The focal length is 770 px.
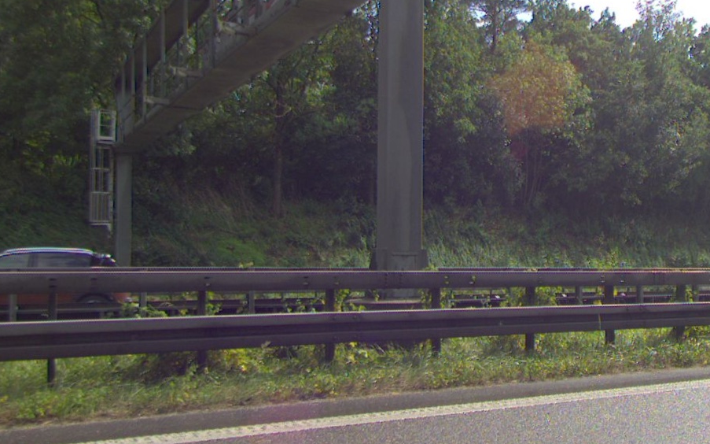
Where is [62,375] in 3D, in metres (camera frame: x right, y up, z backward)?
(-2.67, -1.37, -7.47)

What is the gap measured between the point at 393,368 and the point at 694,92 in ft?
176

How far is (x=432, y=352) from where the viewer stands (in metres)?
8.30

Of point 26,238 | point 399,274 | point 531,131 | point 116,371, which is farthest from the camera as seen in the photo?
point 531,131

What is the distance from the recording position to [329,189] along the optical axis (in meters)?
40.9

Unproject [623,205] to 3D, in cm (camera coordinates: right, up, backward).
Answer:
(1764, 110, -4934)

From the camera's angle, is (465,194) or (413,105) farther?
(465,194)

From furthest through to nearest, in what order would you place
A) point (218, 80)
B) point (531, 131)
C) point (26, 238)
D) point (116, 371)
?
point (531, 131) → point (26, 238) → point (218, 80) → point (116, 371)

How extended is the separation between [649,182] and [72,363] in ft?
156

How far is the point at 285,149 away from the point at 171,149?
5.87 metres

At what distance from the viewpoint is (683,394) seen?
23.5ft

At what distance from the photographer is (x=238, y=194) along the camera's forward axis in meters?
38.8

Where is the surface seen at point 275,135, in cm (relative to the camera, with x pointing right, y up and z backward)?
(-367, 394, -3746)

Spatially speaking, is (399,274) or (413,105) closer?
(399,274)

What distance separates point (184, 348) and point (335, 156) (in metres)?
31.8

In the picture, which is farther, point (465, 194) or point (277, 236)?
point (465, 194)

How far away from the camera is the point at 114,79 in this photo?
99.8 ft

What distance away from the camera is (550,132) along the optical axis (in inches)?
1888

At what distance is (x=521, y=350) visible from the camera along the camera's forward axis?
8858 millimetres

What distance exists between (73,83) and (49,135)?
18.4 feet

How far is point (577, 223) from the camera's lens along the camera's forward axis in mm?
44752

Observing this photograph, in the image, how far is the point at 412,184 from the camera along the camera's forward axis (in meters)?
9.69

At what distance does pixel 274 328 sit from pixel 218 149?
32.4m
